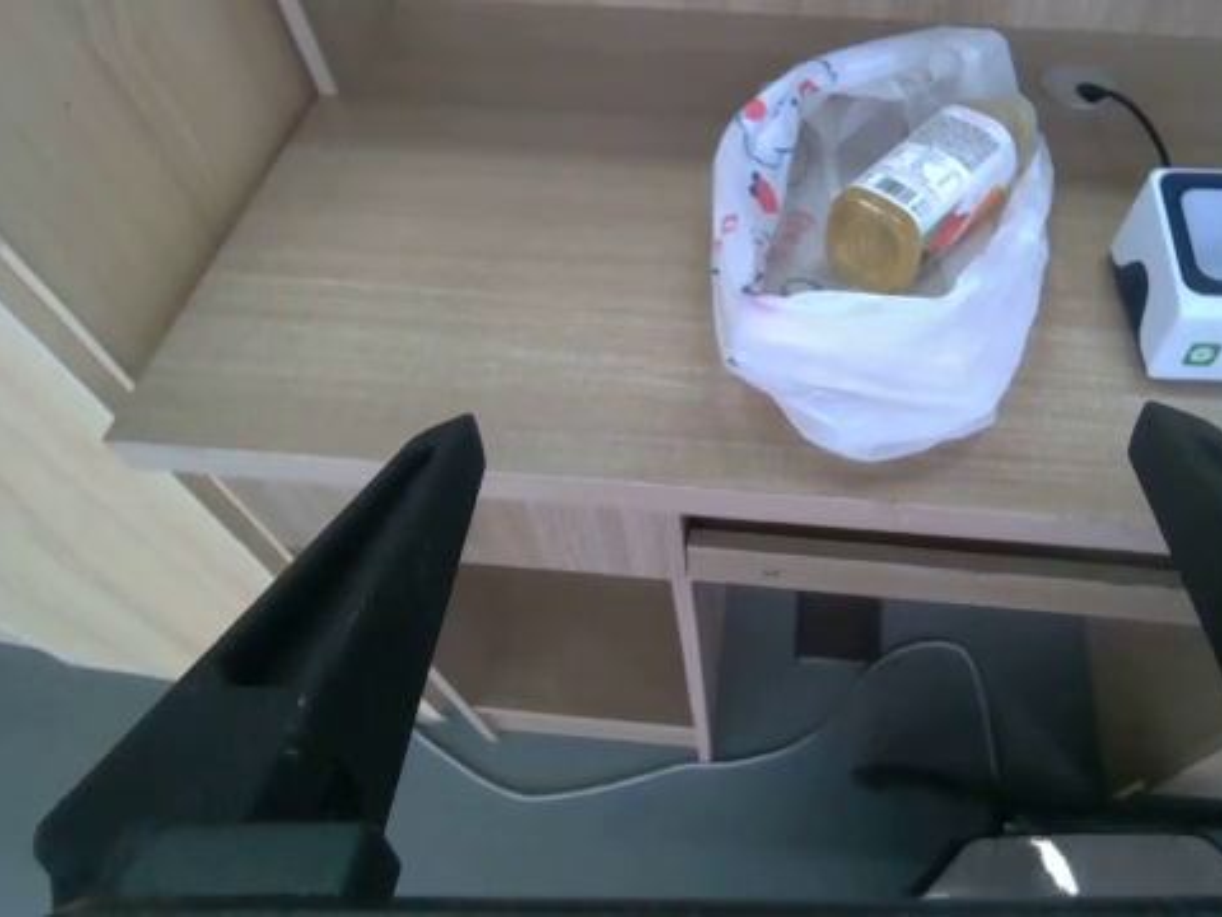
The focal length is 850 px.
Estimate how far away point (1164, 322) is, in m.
0.472
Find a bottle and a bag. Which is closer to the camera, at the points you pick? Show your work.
Bottle: at (933, 189), depth: about 50.0 cm
Bag: at (882, 368), depth: about 41.4 cm
Comparison: 41.4 < 50.0
Answer: bag
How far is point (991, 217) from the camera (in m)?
0.545
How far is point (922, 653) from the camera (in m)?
1.146
